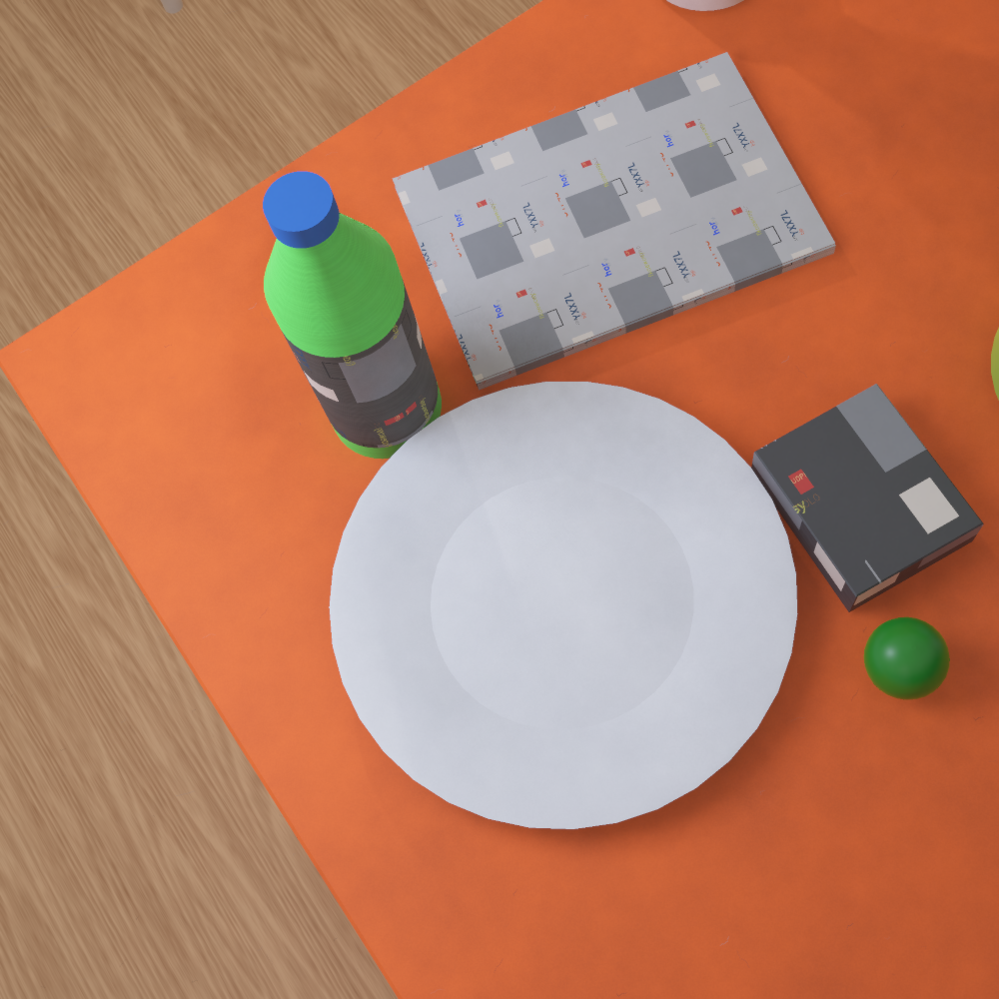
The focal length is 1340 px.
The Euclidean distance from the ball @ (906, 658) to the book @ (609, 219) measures 30.2 centimetres.
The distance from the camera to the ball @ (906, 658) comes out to 62.6 centimetres.
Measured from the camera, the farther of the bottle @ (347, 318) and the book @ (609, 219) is the book.
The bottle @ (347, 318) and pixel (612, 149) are 25.9 centimetres apart.
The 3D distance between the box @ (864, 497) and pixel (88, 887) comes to 113.9 centimetres.
